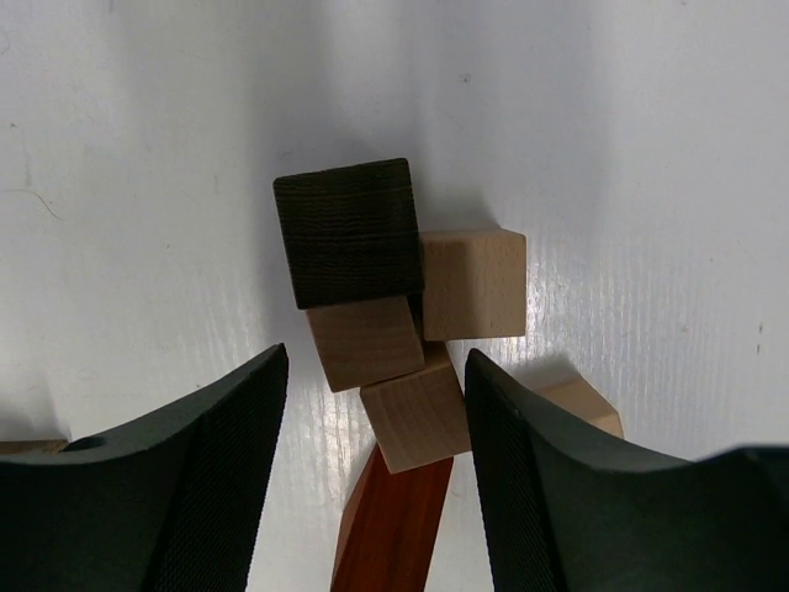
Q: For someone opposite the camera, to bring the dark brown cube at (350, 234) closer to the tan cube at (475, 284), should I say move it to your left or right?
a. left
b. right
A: a
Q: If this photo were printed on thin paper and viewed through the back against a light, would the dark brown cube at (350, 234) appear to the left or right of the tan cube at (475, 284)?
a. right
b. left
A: a
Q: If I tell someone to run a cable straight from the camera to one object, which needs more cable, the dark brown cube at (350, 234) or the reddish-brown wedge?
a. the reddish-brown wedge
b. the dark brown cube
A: a
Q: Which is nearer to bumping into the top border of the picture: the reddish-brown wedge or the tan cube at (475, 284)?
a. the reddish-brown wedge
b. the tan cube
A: b
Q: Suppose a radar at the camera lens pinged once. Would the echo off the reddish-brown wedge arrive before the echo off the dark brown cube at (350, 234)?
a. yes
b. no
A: b
